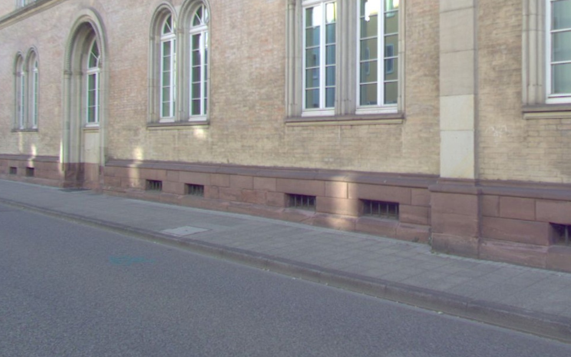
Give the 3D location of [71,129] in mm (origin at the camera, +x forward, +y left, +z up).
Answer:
(18912, 6349, 1492)

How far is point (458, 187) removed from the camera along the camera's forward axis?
23.4 feet

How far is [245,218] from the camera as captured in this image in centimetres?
1121

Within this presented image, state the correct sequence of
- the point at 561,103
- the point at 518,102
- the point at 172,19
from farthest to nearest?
the point at 172,19
the point at 518,102
the point at 561,103

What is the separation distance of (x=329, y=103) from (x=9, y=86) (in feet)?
56.5

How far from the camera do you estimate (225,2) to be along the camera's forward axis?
11955 millimetres

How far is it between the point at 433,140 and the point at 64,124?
1394 centimetres

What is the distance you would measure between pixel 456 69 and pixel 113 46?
37.5ft

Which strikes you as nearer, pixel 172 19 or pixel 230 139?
pixel 230 139

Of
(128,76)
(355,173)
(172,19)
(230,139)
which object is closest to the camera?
(355,173)

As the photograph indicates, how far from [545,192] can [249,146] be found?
20.8ft

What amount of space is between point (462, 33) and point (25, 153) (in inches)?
731

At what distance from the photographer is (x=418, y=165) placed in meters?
8.17

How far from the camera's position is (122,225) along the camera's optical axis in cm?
1149

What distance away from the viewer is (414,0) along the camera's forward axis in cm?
809

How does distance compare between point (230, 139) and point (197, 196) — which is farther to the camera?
point (197, 196)

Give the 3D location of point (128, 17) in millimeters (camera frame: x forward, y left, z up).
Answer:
(15492, 3937, 3988)

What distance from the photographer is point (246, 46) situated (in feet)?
37.5

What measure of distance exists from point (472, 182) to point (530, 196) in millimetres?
783

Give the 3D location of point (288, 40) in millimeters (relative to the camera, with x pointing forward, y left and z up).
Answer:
(10433, -61, 2376)

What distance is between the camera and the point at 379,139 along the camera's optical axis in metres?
8.77

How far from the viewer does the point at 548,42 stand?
6.37 m

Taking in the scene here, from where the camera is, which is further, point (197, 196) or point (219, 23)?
point (197, 196)
